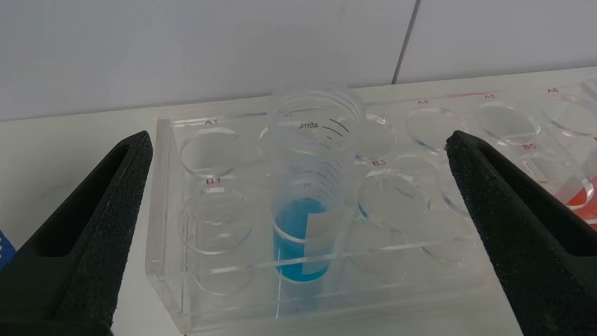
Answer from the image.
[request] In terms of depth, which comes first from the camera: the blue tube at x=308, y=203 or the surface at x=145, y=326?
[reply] The blue tube at x=308, y=203.
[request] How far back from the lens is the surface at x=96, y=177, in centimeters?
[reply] 8.4 centimeters.
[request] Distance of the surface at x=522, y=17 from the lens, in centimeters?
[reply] 30.3 centimeters.
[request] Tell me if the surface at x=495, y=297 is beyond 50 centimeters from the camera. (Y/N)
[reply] N.
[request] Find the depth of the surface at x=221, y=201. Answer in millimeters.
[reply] 162 millimeters.
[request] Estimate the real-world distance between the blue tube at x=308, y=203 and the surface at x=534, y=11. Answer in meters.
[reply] 0.273 meters.
